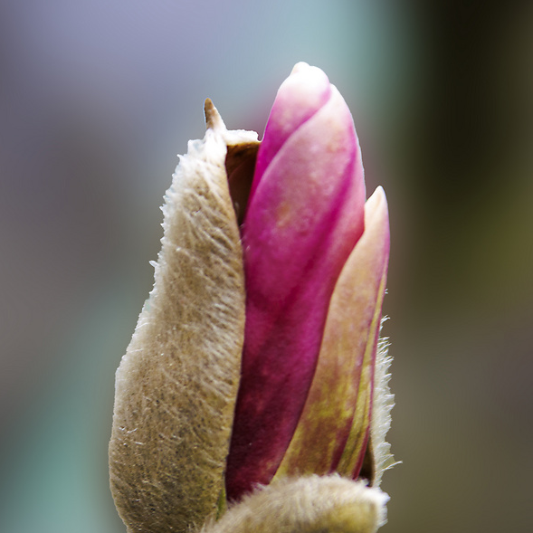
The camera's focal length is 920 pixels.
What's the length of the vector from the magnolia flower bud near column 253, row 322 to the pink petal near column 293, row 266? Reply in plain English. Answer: Straight line: 0.2 in.
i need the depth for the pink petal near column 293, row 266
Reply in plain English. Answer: Its depth is about 2.6 in.
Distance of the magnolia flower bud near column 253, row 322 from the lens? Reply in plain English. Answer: 2.6 in or so.
